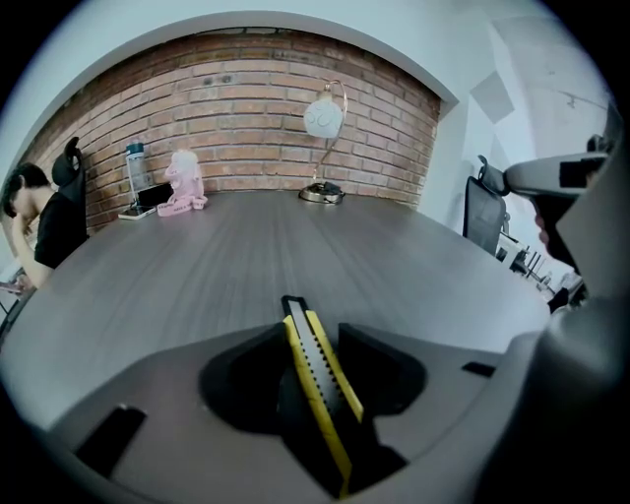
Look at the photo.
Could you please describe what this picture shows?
A gripper holds a yellow and black utility knife over a grey table, with a lamp and a pink figurine near a brick wall and a person in black sitting at the left.
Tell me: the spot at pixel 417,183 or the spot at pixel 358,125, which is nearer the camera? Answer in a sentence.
Of the spot at pixel 417,183 and the spot at pixel 358,125, the one in front from the camera's view is the spot at pixel 358,125.
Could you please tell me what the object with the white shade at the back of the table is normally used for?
Giving light.
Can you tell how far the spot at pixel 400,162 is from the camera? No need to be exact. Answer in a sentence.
From the lens, the spot at pixel 400,162 is about 64 cm away.
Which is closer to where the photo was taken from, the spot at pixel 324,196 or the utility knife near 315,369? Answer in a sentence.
The spot at pixel 324,196 and the utility knife near 315,369 differ in depth, and the closer of them is the utility knife near 315,369.
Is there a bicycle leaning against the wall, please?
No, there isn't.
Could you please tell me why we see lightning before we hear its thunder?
Light travels much faster through air than sound does.
